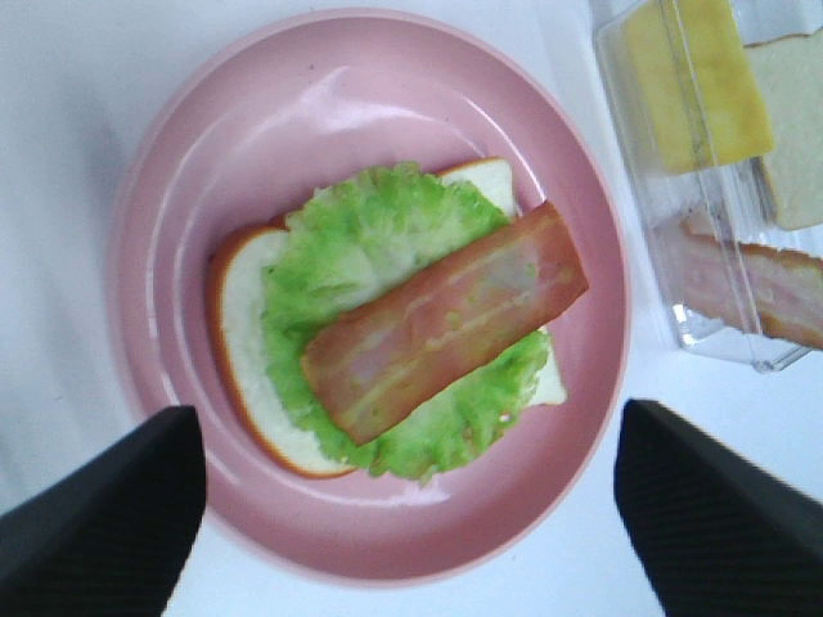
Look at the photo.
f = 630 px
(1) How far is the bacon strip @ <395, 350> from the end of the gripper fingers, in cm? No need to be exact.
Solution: approximately 11 centimetres
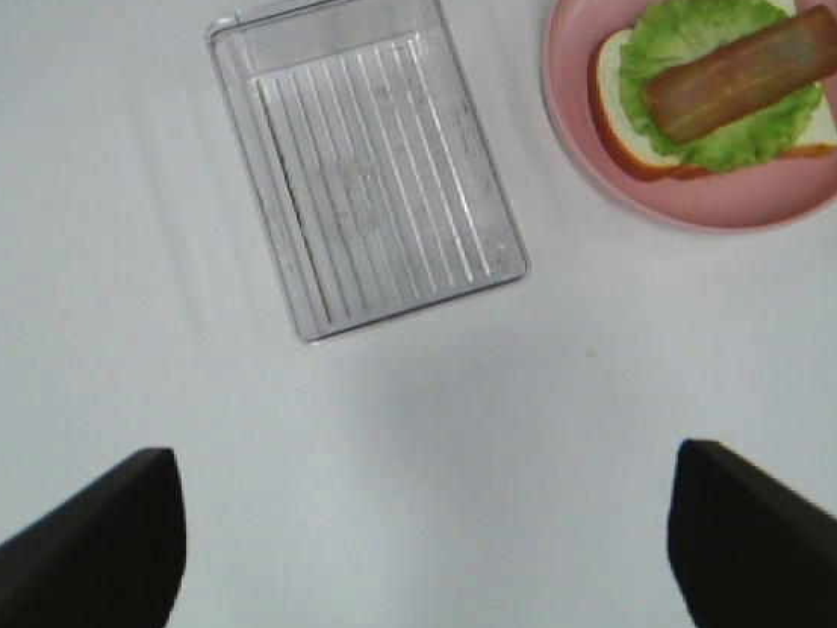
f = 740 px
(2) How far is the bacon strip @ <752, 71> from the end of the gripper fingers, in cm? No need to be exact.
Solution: approximately 41 centimetres
